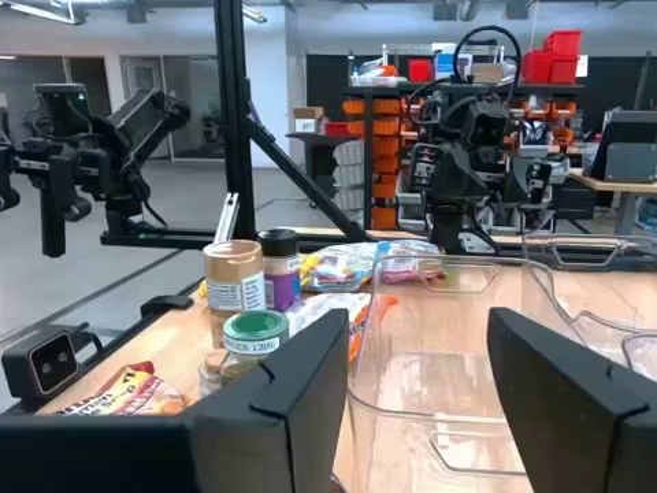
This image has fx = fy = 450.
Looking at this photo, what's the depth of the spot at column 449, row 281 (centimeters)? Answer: 66.0
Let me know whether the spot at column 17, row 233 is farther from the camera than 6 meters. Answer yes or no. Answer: No.
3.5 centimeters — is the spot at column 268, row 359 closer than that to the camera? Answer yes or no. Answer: No.
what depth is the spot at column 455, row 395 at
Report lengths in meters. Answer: 0.397
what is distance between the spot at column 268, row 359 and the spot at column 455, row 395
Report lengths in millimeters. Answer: 362
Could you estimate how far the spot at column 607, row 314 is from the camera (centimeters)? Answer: 53.8
